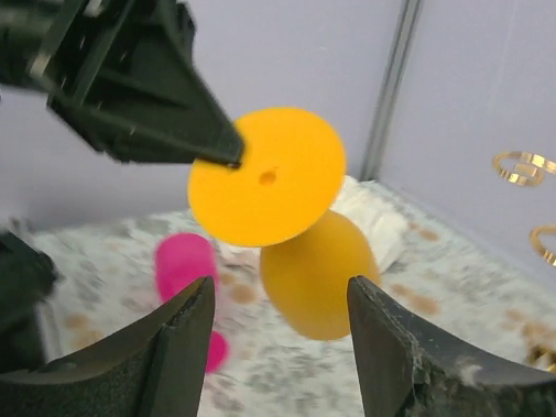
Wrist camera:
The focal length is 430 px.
Distance (point column 465, row 56, point column 537, row 79) (cm) = 14
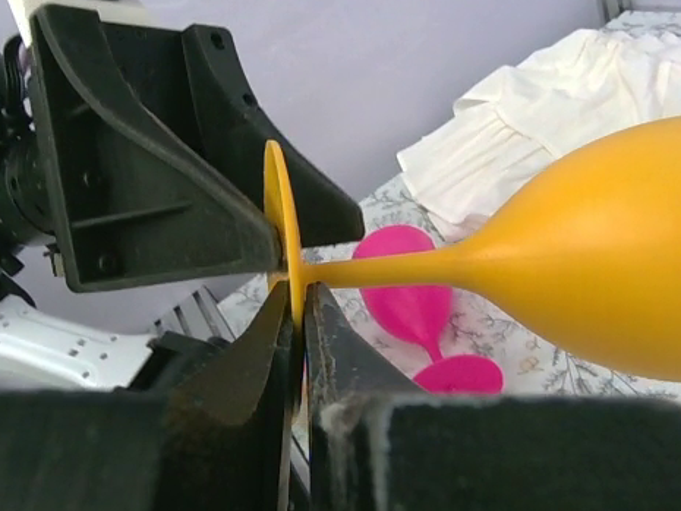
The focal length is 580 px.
Distance (point column 677, row 372, point column 287, row 280) (cm) = 11
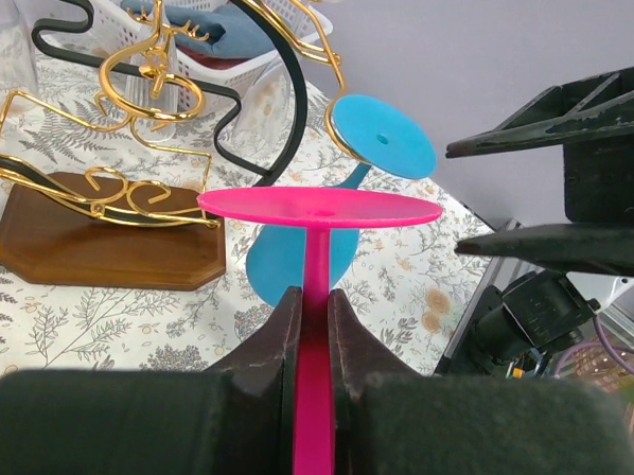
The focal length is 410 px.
Distance (point column 289, row 252, point column 610, row 154) (cm) = 21
